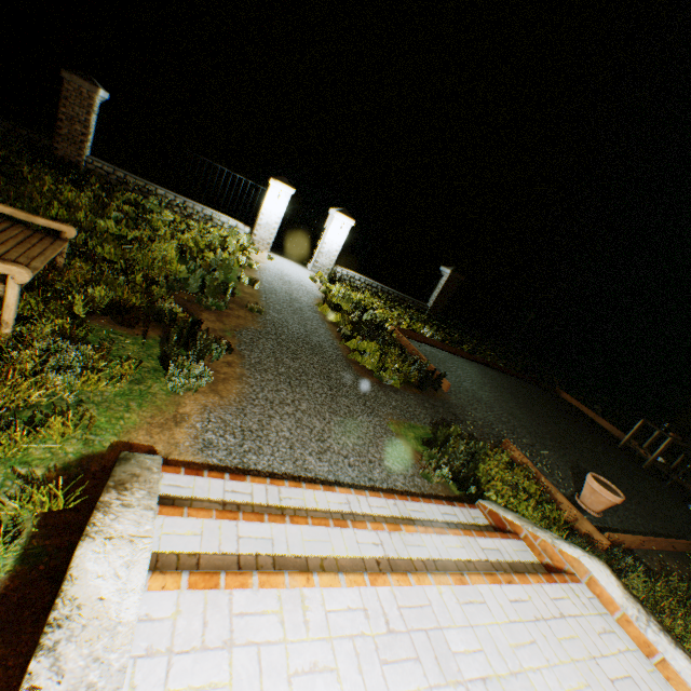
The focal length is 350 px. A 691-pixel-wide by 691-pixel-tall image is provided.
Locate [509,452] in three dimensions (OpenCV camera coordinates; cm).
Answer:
(274, 180, 578)

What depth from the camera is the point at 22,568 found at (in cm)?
178

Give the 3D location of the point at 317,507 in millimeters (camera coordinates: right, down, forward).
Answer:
(-219, 1291, 2744)

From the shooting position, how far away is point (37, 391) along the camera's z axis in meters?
2.64

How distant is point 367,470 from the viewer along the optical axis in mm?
3771

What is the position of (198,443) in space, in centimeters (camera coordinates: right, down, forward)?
(-130, 86, 306)

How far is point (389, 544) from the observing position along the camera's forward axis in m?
2.48

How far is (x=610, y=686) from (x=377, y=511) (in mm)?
1707

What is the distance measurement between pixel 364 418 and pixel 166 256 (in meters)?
4.78

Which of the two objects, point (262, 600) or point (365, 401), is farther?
point (365, 401)

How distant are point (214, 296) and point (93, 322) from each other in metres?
2.11

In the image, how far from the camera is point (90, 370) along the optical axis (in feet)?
9.65

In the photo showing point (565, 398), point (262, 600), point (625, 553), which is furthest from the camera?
point (565, 398)

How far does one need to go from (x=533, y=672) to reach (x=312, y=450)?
234cm

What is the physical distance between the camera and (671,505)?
714cm

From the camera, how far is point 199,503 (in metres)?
2.31

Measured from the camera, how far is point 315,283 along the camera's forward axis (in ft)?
36.5

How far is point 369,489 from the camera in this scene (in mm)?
3531

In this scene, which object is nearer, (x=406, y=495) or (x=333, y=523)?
(x=333, y=523)

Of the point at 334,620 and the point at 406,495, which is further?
the point at 406,495

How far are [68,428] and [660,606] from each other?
20.2 feet

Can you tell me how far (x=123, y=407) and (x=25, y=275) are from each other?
134 centimetres

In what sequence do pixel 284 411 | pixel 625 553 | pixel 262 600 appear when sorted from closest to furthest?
pixel 262 600 < pixel 284 411 < pixel 625 553
